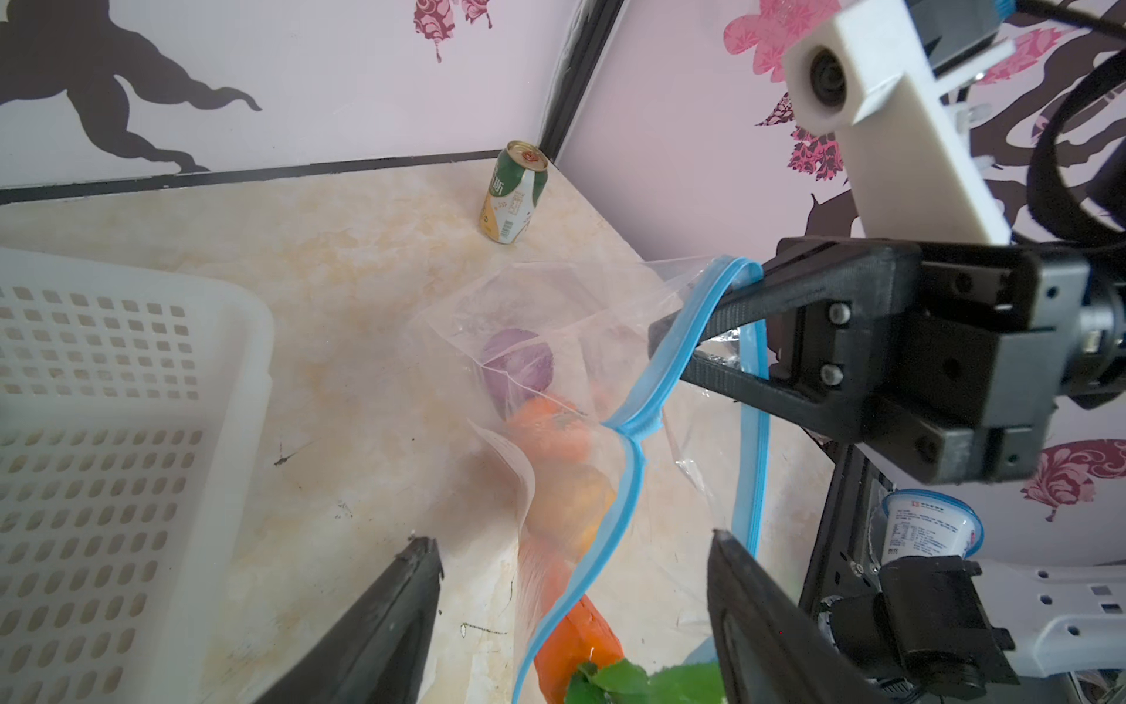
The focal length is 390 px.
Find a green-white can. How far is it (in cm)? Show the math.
Pixel: (515, 192)
Edge pixels: (489, 184), (538, 201)
Size in pixels = √((538 - 489)² + (201 - 184)²) = 52 px
Physical size ≈ 6.3 cm
Depth = focal length · physical size / size in pixels = 390 · 6.3 / 52 = 47.2 cm
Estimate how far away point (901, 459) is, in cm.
12.9
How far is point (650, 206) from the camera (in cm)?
72.6
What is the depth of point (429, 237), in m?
0.498
